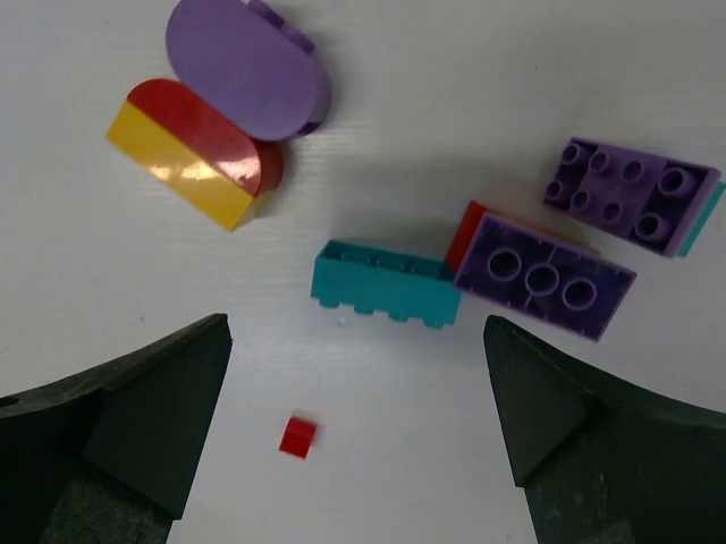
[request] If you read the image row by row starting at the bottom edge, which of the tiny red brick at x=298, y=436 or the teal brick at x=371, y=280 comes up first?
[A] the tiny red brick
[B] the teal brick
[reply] [A] the tiny red brick
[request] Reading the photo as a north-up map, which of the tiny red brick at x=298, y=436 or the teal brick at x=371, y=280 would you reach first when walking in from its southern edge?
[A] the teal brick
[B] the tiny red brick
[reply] [B] the tiny red brick
